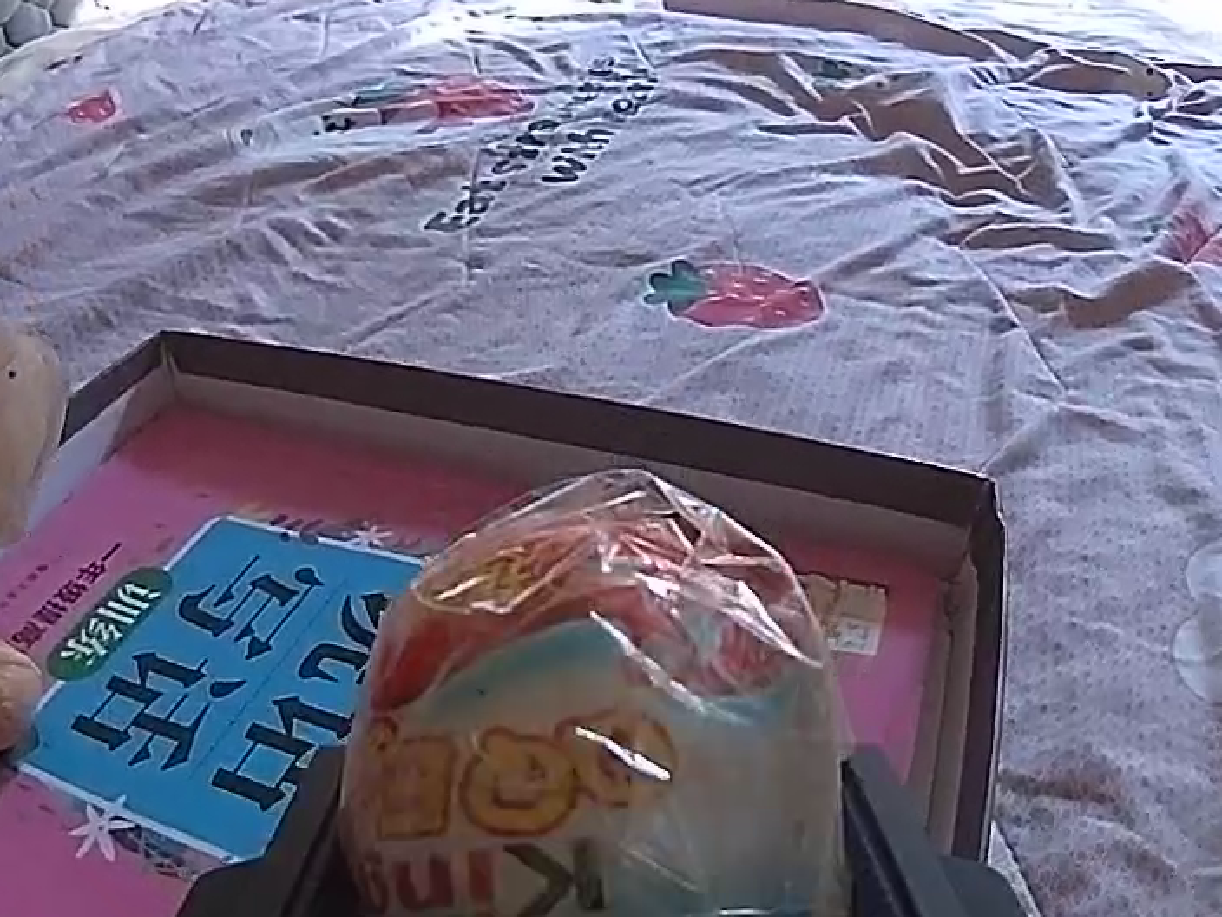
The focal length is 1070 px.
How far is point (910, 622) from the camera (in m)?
0.292
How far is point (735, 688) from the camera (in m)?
0.097
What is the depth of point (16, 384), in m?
0.155
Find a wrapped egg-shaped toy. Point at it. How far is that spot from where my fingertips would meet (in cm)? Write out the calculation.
Where the fingertips would meet: at (613, 791), depth ≈ 12.9 cm
Wrapped egg-shaped toy: at (596, 825), depth ≈ 8.6 cm
Forward = object depth - fingertip depth = 8.6 - 12.9 = -4.3 cm
Right of the fingertips ≈ -0.2 cm
Down from the fingertips ≈ -0.9 cm
Distance = √(forward² + right² + down²) = √((-4.3)² + (-0.2)² + (-0.9)²) = 4.4 cm
